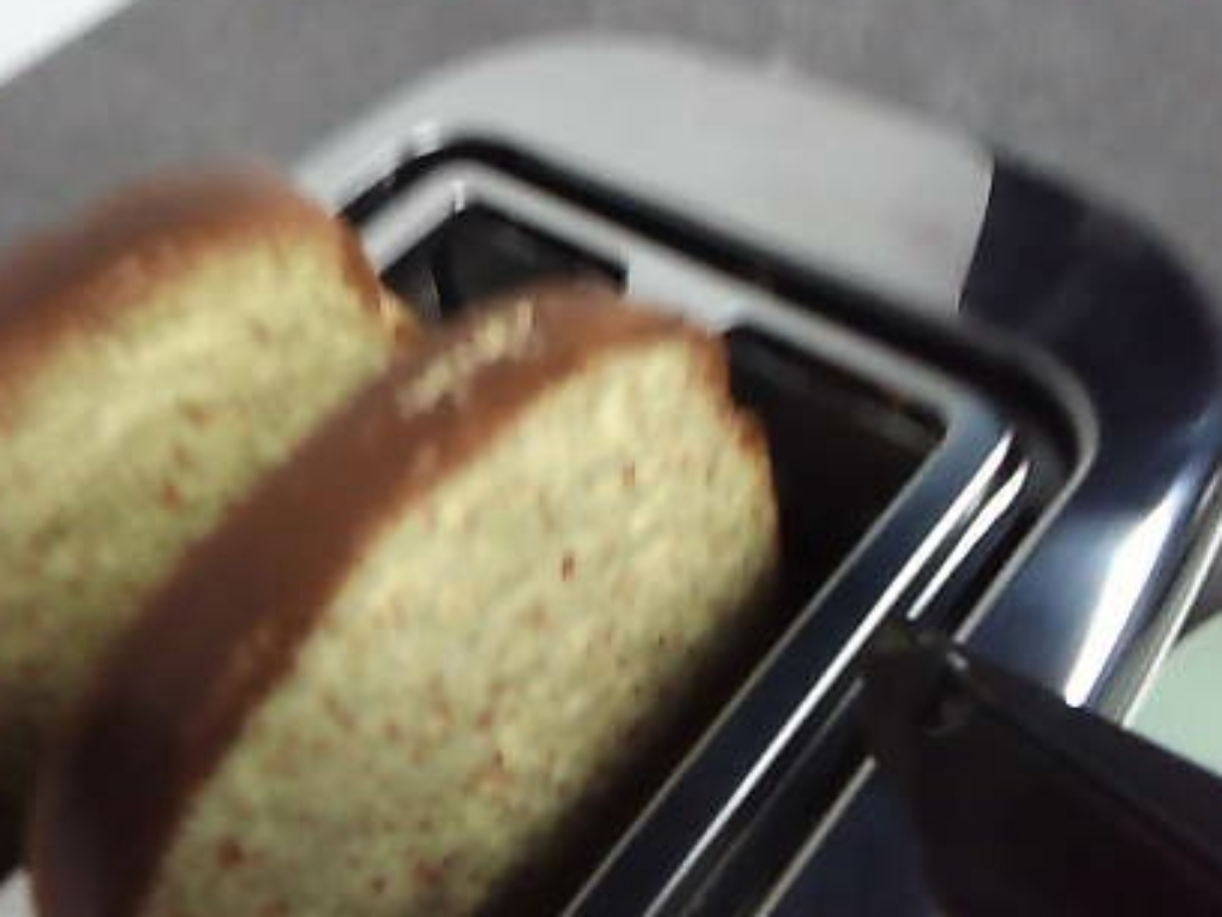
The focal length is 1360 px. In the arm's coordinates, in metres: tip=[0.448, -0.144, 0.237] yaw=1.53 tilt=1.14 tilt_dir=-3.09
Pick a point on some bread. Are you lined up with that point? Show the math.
Bread: at (390, 690)
Where the gripper would land if lowered vertically: (474, 818)
Gap right in the image: about -0.005 m
Gap up in the image: about 0.007 m
Image right, in the arm's axes = (cos(yaw), sin(yaw)) = (cos(1.53), sin(1.53)) = (0.041, 0.999)
Image up, in the arm's axes = (-sin(yaw), cos(yaw)) = (-0.999, 0.041)
Move = gap right * image right + gap up * image up = -0.005 * (0.041, 0.999) + 0.007 * (-0.999, 0.041) = (-0.007, -0.005) m
Target = tip + move = (0.448, -0.144) + (-0.007, -0.005) = (0.441, -0.149) m
Distance to move = sqrt((-0.007)^2 + (-0.005)^2) = 0.009 m
Lined up (within 0.02 m)? 0.009 < 0.02, so yes
